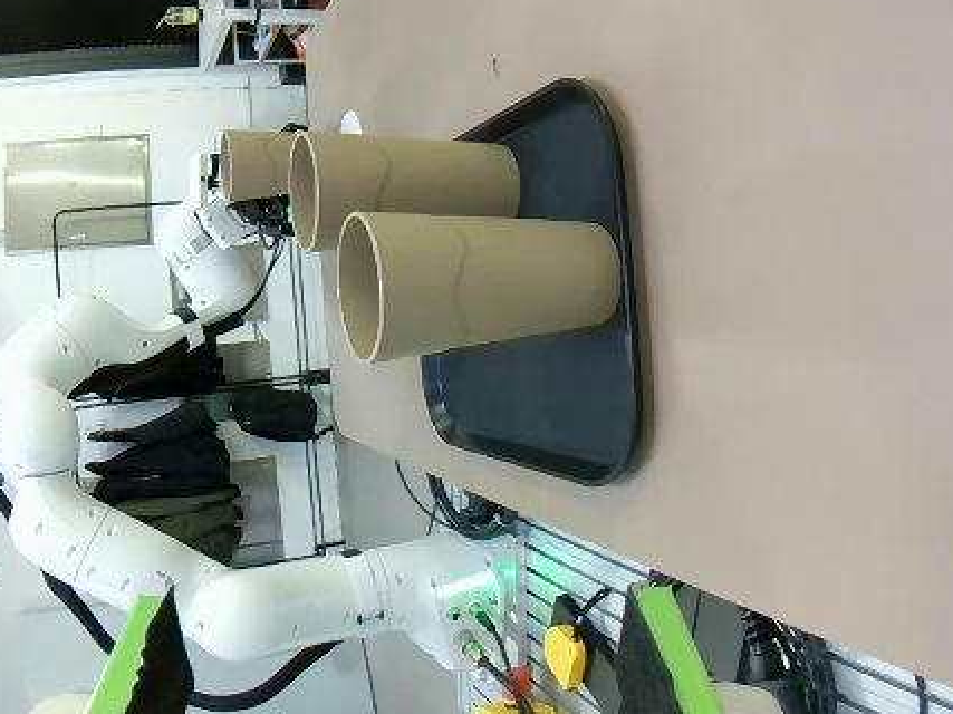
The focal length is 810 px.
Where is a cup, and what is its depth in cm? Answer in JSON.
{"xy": [429, 284], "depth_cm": 42.8}
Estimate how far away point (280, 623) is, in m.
0.928
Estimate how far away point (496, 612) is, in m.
0.971
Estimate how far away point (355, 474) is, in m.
4.084
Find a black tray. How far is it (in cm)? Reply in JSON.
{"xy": [547, 402], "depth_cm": 58.5}
